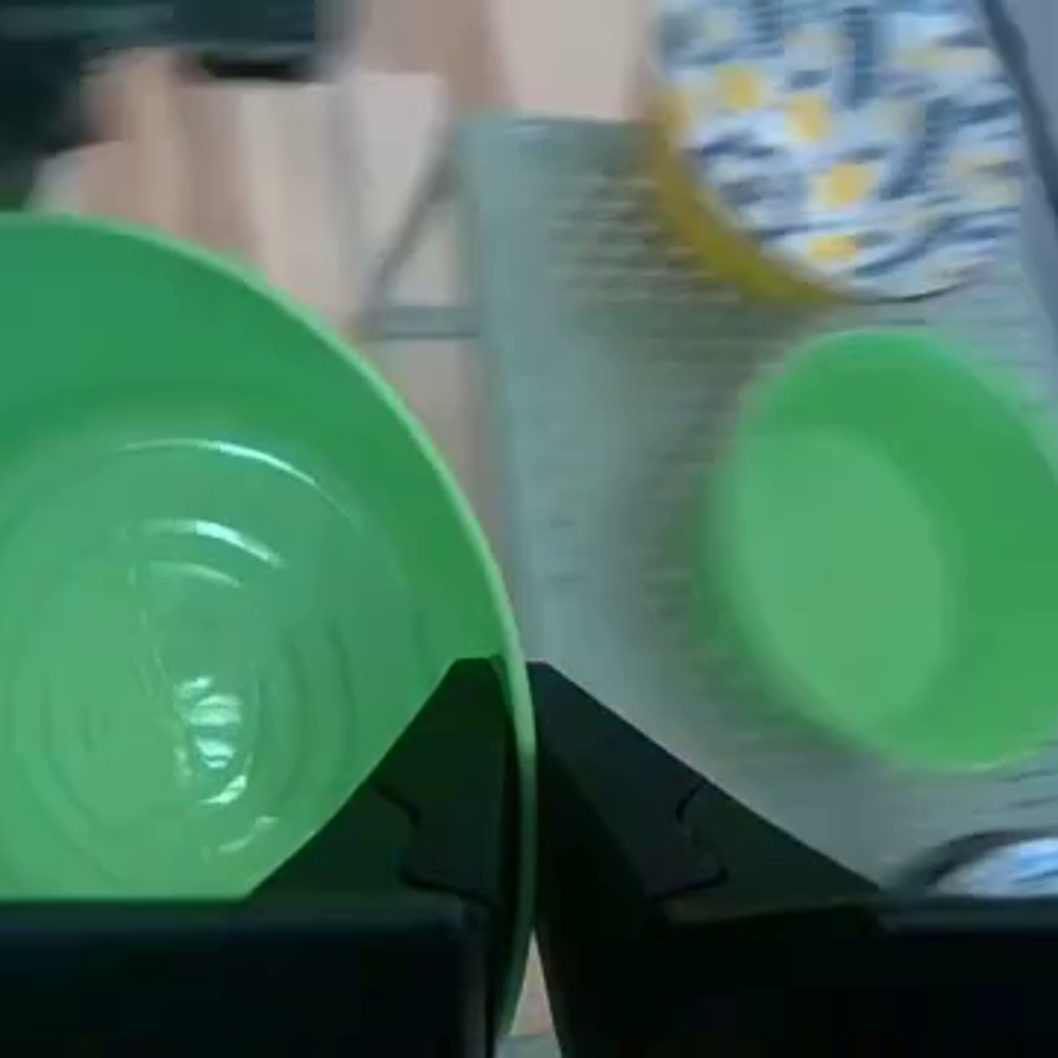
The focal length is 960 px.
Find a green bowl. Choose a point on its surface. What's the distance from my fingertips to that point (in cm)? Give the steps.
Where the fingertips would meet: at (500, 700), depth ~ 10.9 cm
Green bowl: at (900, 539), depth ~ 28.3 cm
Ahead = object depth - fingertip depth = 28.3 - 10.9 = 17.4 cm
Right of the fingertips ~ 13.6 cm
Down from the fingertips ~ -1.8 cm
Straight-line distance = sqrt(ahead**2 + right**2 + down**2) = sqrt(17.4**2 + 13.6**2 + (-1.8)**2) = 22.2 cm
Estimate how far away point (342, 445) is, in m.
0.129
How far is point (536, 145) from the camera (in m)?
0.305
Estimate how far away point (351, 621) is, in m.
0.139
